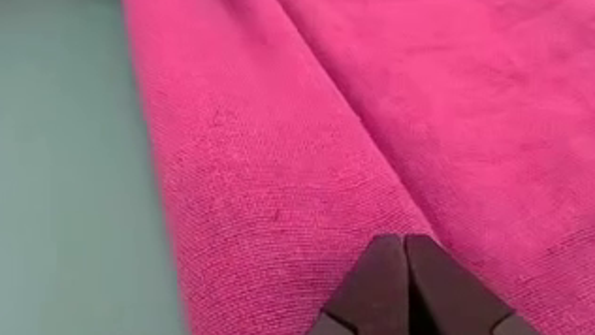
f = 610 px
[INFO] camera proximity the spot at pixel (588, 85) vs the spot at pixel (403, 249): the spot at pixel (403, 249)
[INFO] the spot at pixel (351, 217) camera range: 0.149m
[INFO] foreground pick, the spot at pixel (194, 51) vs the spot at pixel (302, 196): the spot at pixel (302, 196)
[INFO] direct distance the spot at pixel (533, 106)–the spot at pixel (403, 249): 0.087m
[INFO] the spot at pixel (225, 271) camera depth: 0.147m
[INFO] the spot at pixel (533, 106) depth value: 0.165m
